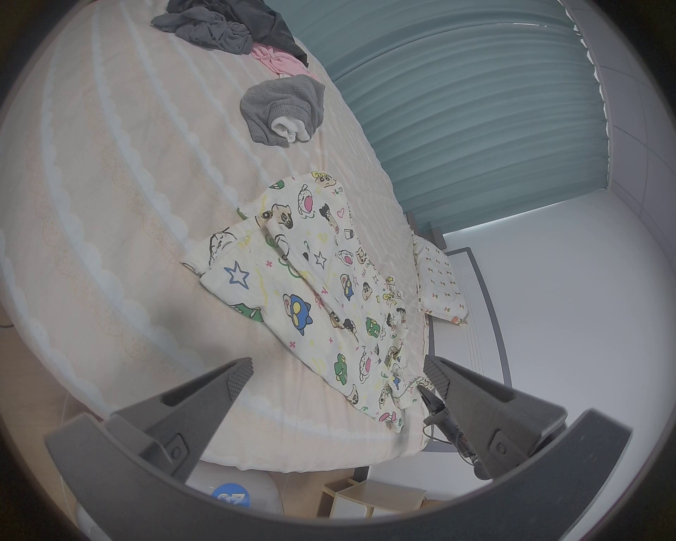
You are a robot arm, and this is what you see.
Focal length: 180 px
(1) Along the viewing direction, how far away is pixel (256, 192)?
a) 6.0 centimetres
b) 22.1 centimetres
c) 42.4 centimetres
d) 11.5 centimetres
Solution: b) 22.1 centimetres
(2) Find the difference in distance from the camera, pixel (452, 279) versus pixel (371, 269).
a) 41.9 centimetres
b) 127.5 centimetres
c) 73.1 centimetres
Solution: c) 73.1 centimetres
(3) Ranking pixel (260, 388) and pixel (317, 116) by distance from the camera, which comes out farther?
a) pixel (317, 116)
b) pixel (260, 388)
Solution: a) pixel (317, 116)
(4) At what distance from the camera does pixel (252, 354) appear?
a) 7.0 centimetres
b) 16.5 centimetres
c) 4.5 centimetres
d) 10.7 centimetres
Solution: b) 16.5 centimetres
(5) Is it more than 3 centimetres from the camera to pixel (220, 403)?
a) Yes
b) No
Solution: a) Yes
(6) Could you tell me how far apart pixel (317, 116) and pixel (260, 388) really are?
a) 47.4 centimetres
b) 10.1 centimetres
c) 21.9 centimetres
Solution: a) 47.4 centimetres
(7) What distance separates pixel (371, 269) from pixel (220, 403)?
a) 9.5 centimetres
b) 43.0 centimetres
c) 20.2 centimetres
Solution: b) 43.0 centimetres
